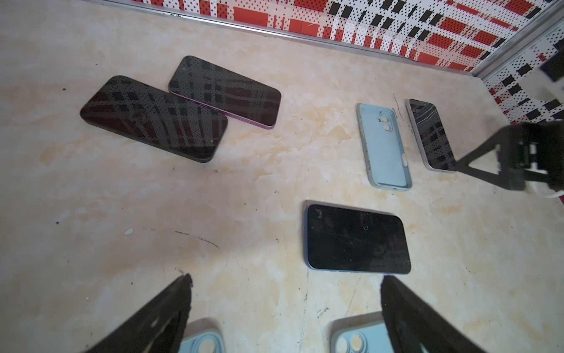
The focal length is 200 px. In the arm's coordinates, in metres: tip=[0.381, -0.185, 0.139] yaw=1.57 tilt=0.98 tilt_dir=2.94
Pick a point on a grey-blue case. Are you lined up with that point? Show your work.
Grey-blue case: at (382, 146)
Going straight down, the gripper lands at: (250, 288)
Error right in the picture ≈ 0.208 m
Error up in the picture ≈ 0.196 m
Picture right, in the arm's axes = (cos(yaw), sin(yaw)) = (cos(1.57), sin(1.57)) = (0.001, 1.000)
Picture up, in the arm's axes = (-sin(yaw), cos(yaw)) = (-1.000, 0.001)
Move = error right × picture right + error up × picture up = 0.208 × (0.001, 1.000) + 0.196 × (-1.000, 0.001) = (-0.196, 0.208) m
New position = tip + move = (0.381, -0.185) + (-0.196, 0.208) = (0.185, 0.023) m
Length of the move = √((-0.196)² + 0.208²) = 0.286 m
Lined up (within 0.02 m)? 0.286 ≥ 0.02, so no
